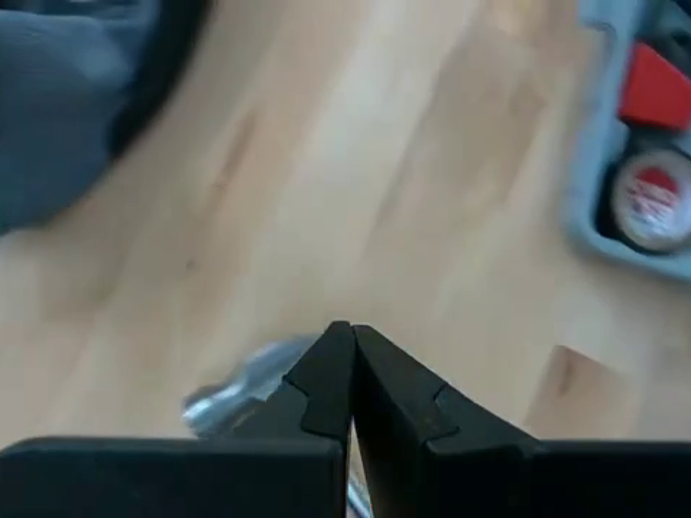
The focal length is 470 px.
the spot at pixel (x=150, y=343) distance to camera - 17.9 cm
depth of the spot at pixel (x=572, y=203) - 20.7 cm
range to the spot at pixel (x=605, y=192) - 18.8 cm
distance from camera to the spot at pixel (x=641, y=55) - 20.1 cm
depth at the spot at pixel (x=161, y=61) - 17.8 cm
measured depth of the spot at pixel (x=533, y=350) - 19.9 cm
